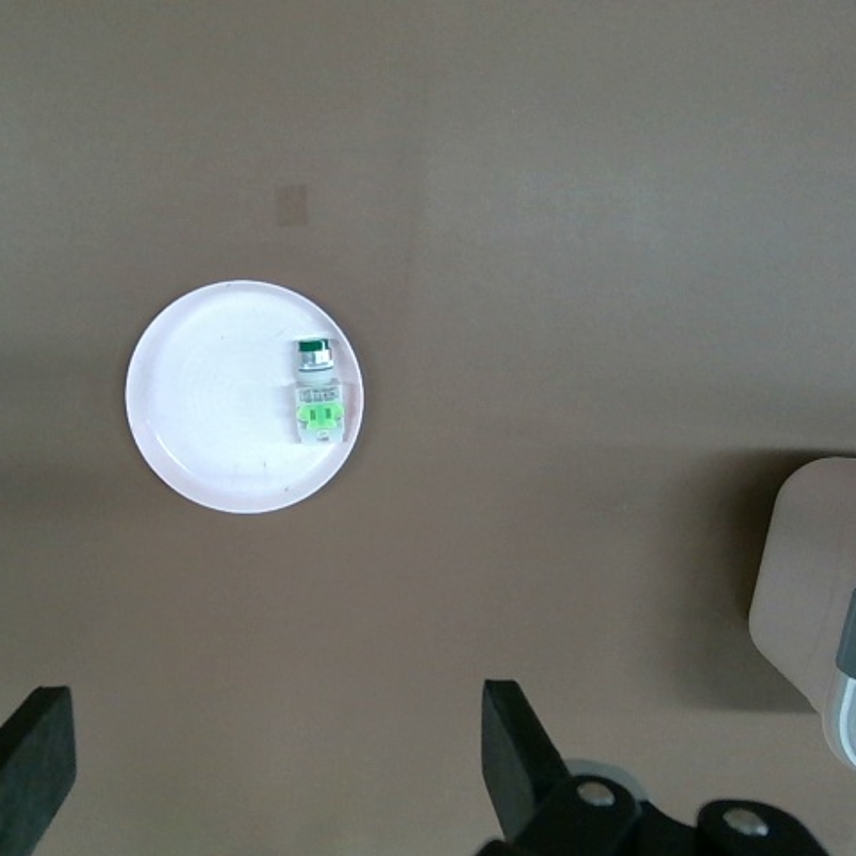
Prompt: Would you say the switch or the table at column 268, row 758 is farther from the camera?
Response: the table

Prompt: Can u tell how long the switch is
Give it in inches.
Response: 3.3 in

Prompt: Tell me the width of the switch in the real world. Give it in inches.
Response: 1.4 in

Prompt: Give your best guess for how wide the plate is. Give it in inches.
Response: 7.4 in

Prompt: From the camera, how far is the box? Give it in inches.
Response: 20.1 in

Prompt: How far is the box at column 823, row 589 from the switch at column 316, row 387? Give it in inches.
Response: 16.0 in

